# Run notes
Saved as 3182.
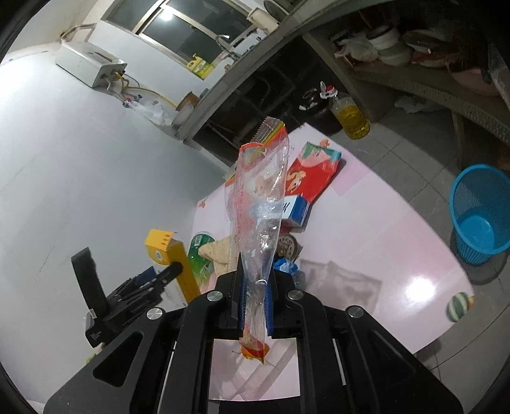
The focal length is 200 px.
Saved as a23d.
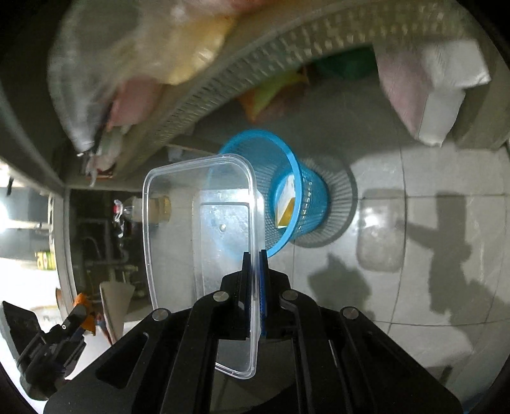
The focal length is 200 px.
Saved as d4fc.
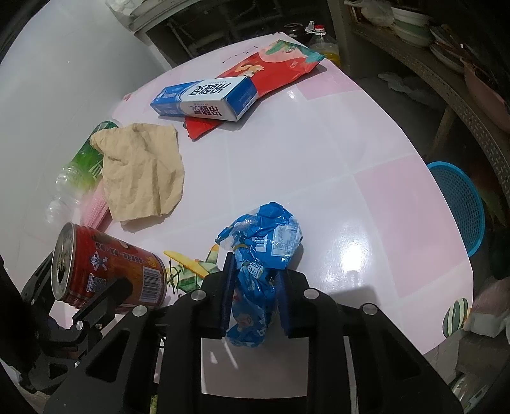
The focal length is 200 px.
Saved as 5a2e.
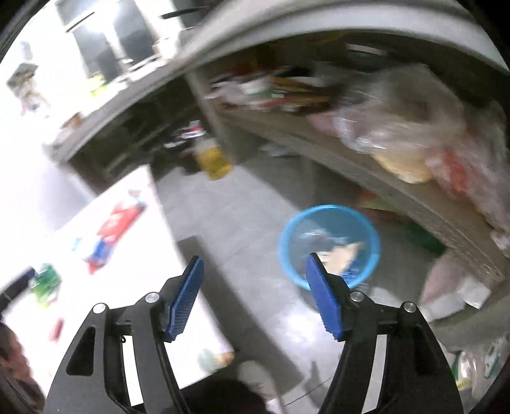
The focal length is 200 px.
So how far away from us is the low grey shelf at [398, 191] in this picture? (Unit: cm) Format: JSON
{"answer_cm": 30.5}
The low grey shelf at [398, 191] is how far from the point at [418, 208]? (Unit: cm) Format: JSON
{"answer_cm": 5.3}
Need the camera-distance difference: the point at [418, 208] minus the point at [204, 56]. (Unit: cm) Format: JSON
{"answer_cm": -24.4}
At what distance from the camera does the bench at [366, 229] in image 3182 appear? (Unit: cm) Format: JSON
{"answer_cm": 23.1}
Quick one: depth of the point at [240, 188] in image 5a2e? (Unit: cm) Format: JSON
{"answer_cm": 106.8}
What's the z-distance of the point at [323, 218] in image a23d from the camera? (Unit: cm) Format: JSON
{"answer_cm": 46.9}
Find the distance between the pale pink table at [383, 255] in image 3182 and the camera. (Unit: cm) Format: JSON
{"answer_cm": 19.4}
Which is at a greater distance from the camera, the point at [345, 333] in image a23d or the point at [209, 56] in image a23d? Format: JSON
{"answer": "point at [209, 56] in image a23d"}
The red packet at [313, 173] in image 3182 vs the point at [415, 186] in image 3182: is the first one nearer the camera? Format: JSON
{"answer": true}
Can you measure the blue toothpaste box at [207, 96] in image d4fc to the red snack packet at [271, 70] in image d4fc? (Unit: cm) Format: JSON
{"answer_cm": 11.3}
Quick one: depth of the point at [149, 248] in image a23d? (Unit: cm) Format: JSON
{"answer_cm": 15.8}
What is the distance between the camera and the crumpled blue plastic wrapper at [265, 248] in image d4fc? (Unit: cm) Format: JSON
{"answer_cm": 10.0}
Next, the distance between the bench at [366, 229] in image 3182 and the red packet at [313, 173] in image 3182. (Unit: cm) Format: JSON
{"answer_cm": 17.8}
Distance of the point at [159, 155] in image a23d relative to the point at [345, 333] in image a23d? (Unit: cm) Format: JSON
{"answer_cm": 123.5}
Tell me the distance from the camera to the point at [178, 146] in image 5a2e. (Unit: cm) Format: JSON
{"answer_cm": 114.9}
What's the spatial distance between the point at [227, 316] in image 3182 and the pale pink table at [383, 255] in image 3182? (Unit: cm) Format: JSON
{"answer_cm": 21.0}
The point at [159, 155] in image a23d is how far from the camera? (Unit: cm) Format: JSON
{"answer_cm": 106.5}
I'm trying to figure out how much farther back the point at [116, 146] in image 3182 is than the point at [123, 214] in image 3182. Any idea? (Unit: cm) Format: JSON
{"answer_cm": 12.8}
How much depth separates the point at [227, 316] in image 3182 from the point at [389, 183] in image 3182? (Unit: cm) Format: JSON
{"answer_cm": 64.9}
